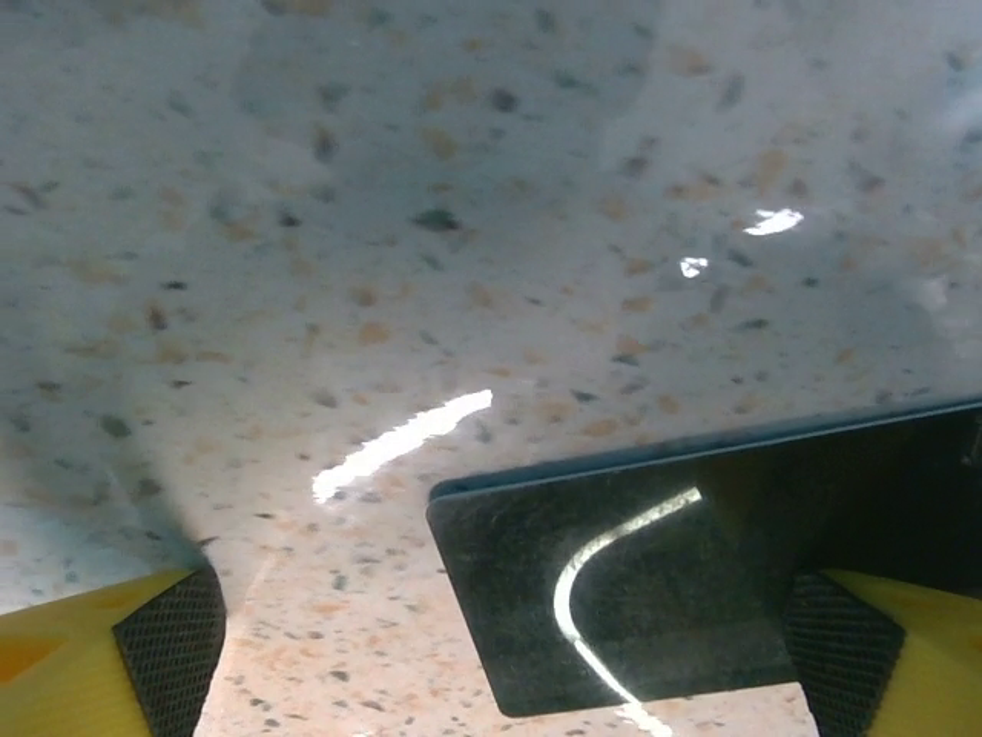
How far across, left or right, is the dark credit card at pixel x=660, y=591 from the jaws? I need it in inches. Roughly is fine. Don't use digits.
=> right one inch
